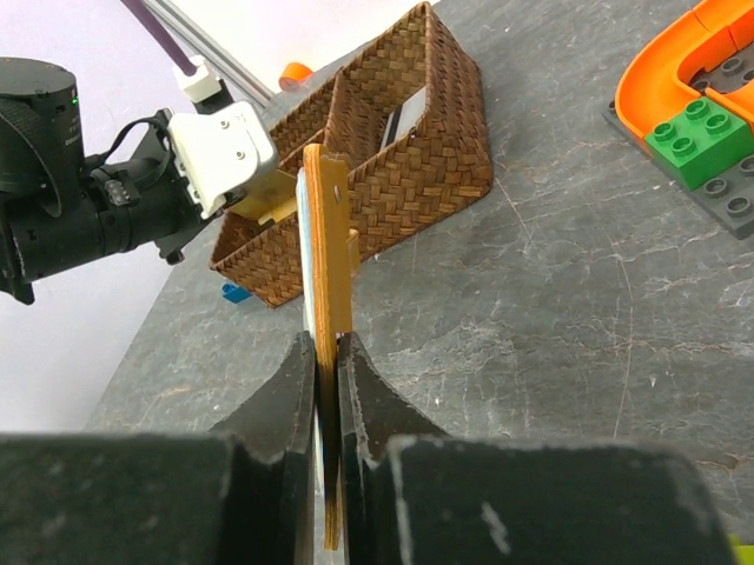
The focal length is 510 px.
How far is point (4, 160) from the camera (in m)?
0.26
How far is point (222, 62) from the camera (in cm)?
95.1
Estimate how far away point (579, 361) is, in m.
0.26
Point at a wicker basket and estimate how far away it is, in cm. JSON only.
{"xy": [422, 177], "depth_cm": 36.2}
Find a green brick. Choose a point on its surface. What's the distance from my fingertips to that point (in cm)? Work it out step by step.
Where the fingertips would meet: pixel (329, 341), depth ≈ 15.0 cm
Green brick: pixel (699, 144), depth ≈ 23.6 cm
Ahead = object depth - fingertip depth = 23.6 - 15.0 = 8.6 cm
Right of the fingertips ≈ 17.2 cm
Down from the fingertips ≈ -8.2 cm
Straight-line distance = sqrt(ahead^2 + right^2 + down^2) = sqrt(8.6^2 + 17.2^2 + (-8.2)^2) = 20.9 cm
